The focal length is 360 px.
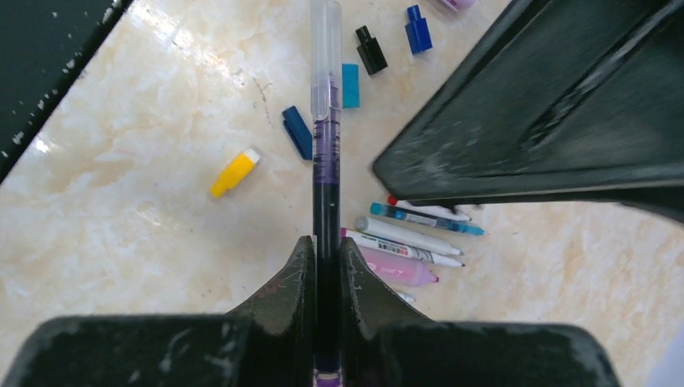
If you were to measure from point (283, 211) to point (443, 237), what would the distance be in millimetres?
149

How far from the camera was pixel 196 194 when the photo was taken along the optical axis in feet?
0.822

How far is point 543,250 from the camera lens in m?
0.371

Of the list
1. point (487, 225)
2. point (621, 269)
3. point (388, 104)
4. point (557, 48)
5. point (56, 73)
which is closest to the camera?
point (557, 48)

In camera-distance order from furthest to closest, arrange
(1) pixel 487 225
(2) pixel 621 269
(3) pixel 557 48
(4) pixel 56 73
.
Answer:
(2) pixel 621 269 → (1) pixel 487 225 → (4) pixel 56 73 → (3) pixel 557 48

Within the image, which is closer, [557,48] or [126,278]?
[557,48]

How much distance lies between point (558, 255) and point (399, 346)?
41.6 centimetres

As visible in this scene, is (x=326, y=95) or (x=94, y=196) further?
(x=94, y=196)

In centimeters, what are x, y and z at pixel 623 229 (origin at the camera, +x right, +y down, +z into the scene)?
(31.9, 4.1, 40.8)

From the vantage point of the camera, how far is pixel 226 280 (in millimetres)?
269

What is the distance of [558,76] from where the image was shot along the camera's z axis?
0.267 feet

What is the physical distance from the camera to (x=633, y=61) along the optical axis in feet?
0.251

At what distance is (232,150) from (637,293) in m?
0.500

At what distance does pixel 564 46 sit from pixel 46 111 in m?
0.264

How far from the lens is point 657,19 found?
7.5cm

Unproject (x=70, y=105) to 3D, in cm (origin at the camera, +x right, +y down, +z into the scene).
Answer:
(-16.5, -5.4, 21.7)

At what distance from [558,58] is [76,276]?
0.935 feet

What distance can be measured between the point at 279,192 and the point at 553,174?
0.693ft

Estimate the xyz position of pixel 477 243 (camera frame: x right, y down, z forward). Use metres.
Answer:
(0.127, 0.047, 0.341)

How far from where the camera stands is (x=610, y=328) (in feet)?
1.423

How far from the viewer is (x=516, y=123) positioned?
0.278ft

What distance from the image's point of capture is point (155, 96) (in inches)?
9.11
